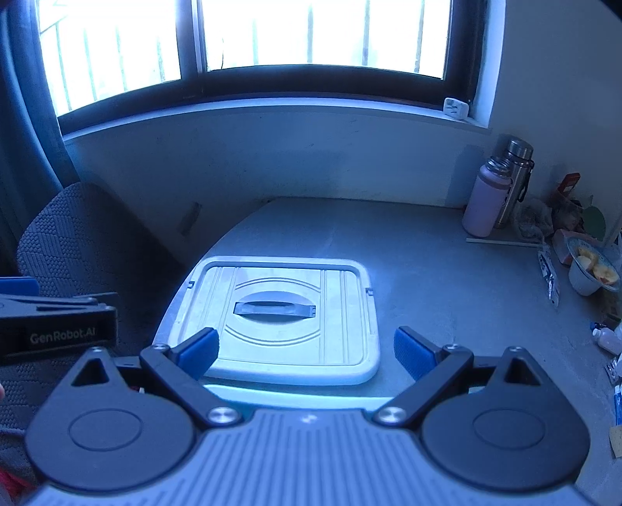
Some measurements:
What depth would a depth sensor at the camera report for the point at 292,309?
Answer:
about 444 mm
What depth would a depth sensor at the camera report for the pale rectangular plastic lidded box at 280,315?
Answer:
about 439 mm
What depth would a depth sensor at the camera report for the point at 282,17?
Answer:
about 524 mm
What depth would a depth sensor at the camera report for the point at 281,331?
Answer:
about 420 mm
What depth would a depth sensor at the camera report for the point at 173,155?
Answer:
about 626 mm
What depth would a depth sensor at the camera report for the point at 126,118?
Answer:
about 600 mm
How far off is the pale rectangular plastic lidded box at 280,315 from the point at 292,309?
Answer:
about 22 mm
